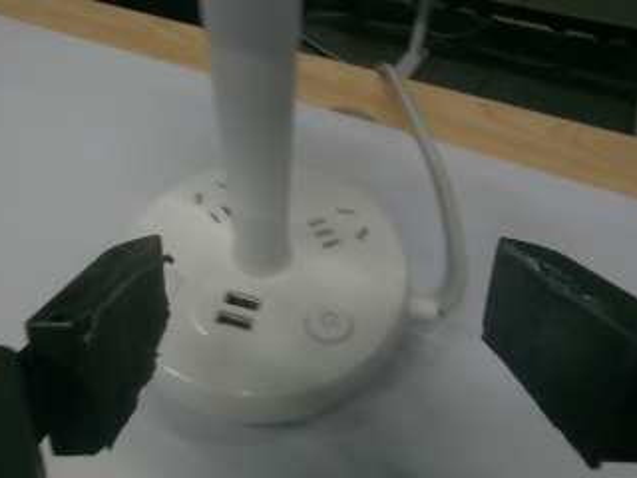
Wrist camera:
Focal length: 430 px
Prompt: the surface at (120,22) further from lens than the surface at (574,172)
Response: Yes.

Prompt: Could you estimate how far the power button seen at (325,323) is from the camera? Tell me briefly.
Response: Estimated at 155 mm.

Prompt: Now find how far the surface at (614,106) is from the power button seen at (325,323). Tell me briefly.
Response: About 2044 mm, straight-line.

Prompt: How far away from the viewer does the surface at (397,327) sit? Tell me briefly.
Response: The surface at (397,327) sits about 161 mm away.

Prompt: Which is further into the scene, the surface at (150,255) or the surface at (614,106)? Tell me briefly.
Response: The surface at (614,106) lies farther out.

